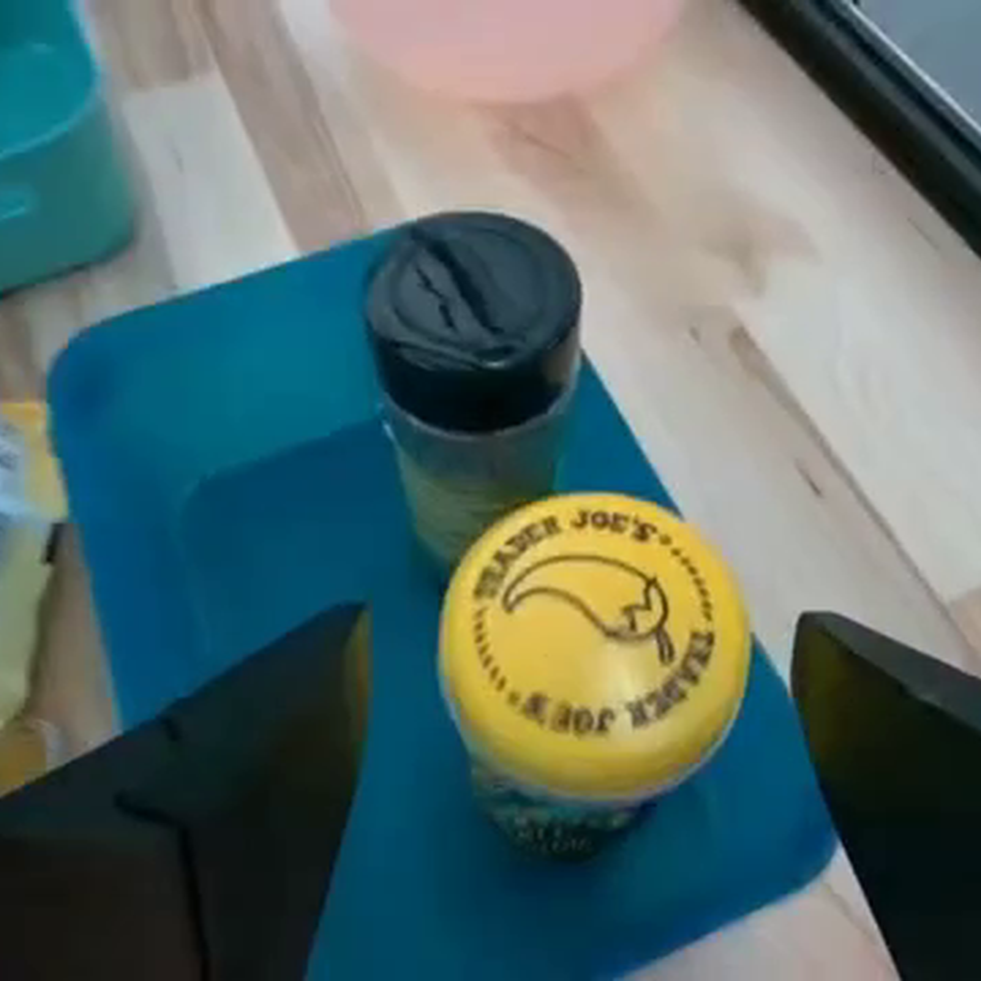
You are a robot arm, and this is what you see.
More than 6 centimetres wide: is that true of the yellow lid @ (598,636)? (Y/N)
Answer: N
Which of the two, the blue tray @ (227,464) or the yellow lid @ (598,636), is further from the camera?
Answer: The blue tray sits farther back.
